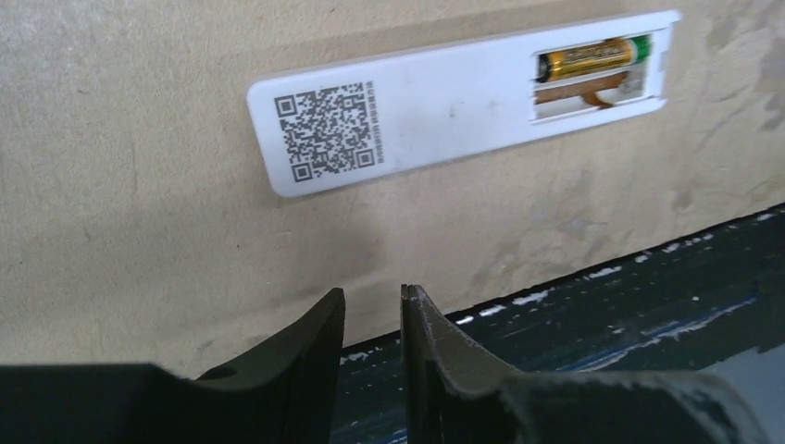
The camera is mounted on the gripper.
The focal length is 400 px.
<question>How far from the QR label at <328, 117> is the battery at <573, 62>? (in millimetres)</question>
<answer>84 mm.</answer>
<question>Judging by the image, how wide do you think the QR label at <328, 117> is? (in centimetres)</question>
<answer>2.8 cm.</answer>
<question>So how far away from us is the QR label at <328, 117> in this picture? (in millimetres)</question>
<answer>115 mm.</answer>
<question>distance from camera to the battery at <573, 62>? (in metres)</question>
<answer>0.132 m.</answer>
